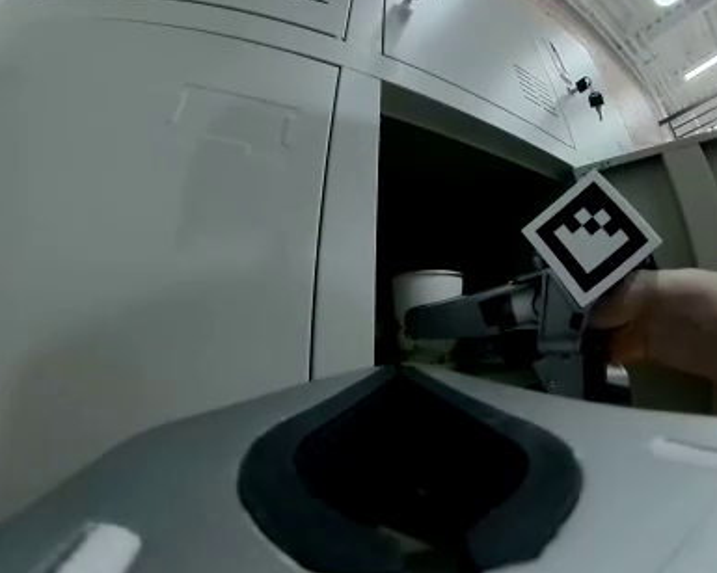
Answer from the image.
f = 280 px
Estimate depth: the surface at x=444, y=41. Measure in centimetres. Close to 20.0 centimetres.
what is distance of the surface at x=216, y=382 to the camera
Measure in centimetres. About 10.8 centimetres from the camera.
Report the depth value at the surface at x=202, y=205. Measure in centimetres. Maybe 11.4 centimetres.
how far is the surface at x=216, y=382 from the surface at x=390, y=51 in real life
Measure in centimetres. Just about 24.3 centimetres.
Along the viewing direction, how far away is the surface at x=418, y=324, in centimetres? About 21.8 centimetres.
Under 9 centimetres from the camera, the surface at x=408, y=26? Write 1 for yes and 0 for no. 0
